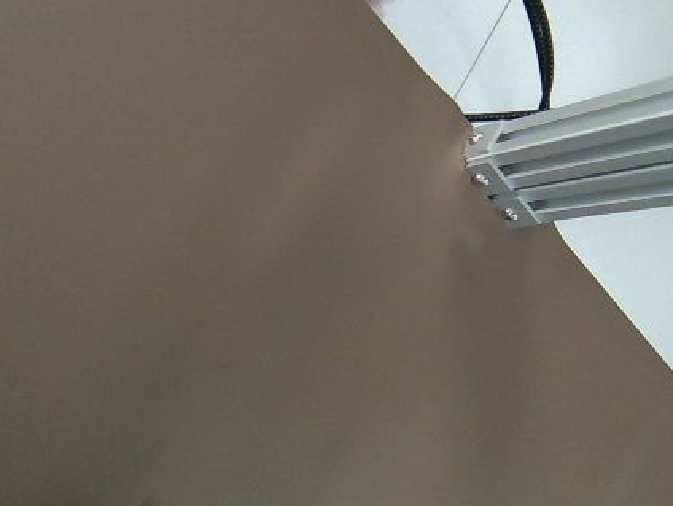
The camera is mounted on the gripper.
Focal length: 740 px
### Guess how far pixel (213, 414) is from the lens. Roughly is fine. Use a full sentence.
Relative to the camera, pixel (213, 414) sits at a depth of 33 cm.

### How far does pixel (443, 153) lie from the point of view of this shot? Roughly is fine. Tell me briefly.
In camera coordinates, pixel (443, 153) has a depth of 42 cm.

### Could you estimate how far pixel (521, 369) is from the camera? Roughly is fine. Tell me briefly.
Measured from the camera, pixel (521, 369) is 45 cm away.

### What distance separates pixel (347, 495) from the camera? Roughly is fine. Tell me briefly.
The scene depth at pixel (347, 495) is 37 cm.

